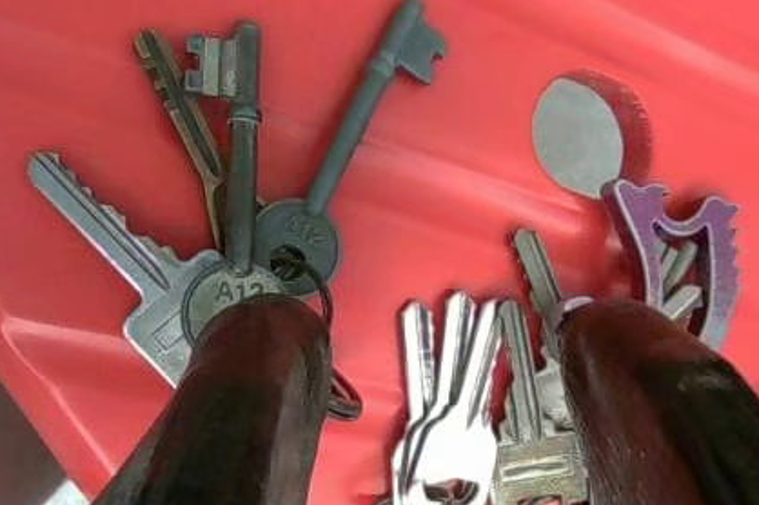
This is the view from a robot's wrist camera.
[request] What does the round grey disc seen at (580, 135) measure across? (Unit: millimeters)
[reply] 25 millimeters
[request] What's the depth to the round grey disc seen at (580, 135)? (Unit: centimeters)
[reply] 15.9 centimeters
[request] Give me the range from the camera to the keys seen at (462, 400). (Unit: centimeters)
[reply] 14.9 centimeters
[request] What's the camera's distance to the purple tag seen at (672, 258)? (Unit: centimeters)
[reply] 16.8 centimeters
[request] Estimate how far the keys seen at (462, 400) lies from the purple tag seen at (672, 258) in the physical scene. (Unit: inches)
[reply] 2.4 inches
